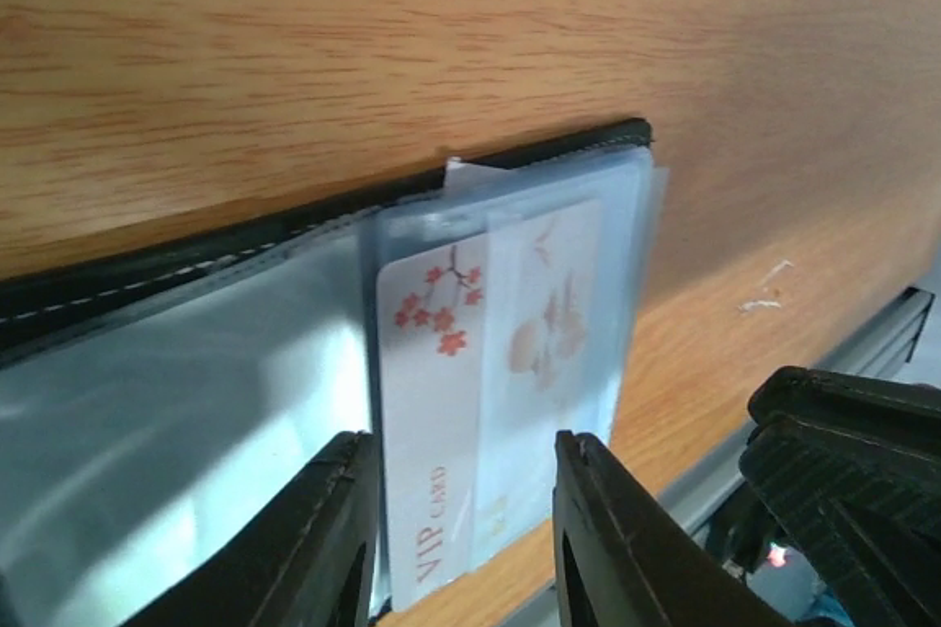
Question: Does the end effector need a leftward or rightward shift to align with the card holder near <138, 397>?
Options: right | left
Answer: left

